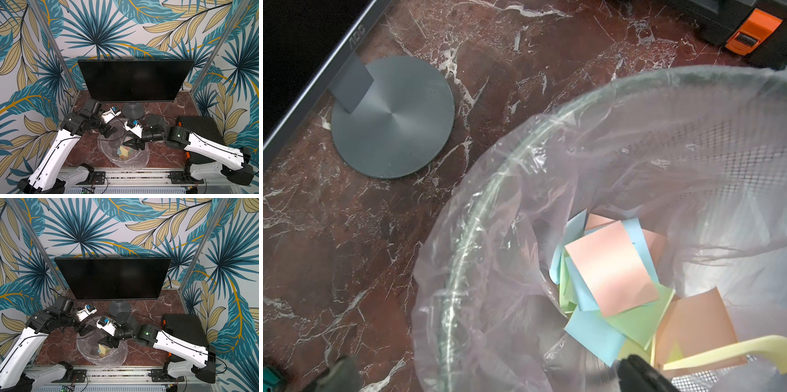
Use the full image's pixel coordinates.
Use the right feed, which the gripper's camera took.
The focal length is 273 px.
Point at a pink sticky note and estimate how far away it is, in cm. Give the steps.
Position in the image: (610, 271)
Opposite edges: (587, 284), (639, 258)
Apparent size = √((639 − 587)² + (284 − 258)²) = 58 px
Actual size ≈ 5.4 cm
Depth = focal length × actual size ÷ apparent size = 273 × 5.4 ÷ 58 = 25.4 cm
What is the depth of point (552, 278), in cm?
29.7
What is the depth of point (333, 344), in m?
0.377
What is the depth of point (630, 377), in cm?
8.8
